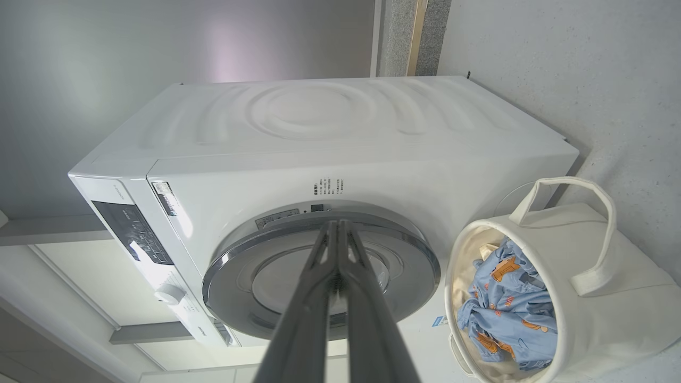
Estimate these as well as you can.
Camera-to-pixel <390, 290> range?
23.1 in
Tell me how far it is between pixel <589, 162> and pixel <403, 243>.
13.9 in
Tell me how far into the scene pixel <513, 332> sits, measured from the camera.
14.5 in
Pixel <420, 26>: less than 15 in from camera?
no
